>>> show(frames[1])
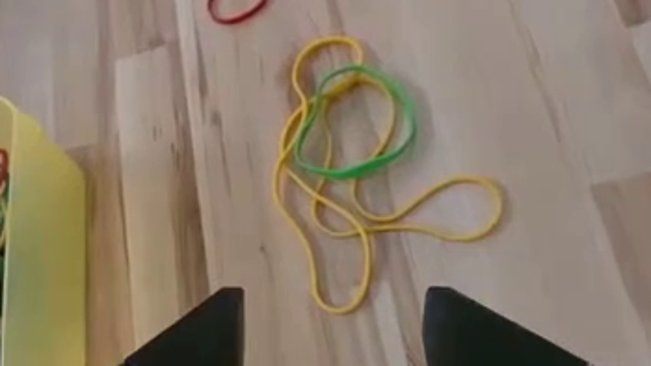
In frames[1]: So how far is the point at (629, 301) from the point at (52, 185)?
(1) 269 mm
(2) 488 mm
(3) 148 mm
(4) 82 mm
1
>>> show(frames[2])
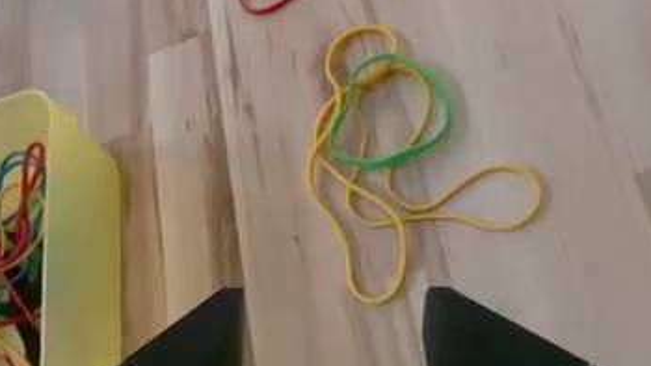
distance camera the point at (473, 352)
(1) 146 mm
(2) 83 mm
2
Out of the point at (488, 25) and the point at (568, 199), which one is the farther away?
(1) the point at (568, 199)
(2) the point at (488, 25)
2
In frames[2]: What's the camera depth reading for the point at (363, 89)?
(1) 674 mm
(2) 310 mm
2
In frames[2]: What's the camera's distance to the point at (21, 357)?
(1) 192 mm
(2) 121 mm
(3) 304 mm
3
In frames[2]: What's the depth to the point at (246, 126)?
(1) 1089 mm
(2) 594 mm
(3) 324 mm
3
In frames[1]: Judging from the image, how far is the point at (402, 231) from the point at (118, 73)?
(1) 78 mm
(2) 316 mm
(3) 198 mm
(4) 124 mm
3
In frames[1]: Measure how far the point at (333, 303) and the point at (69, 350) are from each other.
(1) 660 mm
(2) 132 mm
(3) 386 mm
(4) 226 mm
2
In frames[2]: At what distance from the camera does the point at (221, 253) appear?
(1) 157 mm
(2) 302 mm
2
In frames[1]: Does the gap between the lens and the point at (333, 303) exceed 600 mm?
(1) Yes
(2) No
2
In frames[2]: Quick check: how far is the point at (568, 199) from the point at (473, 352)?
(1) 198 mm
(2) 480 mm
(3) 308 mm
1
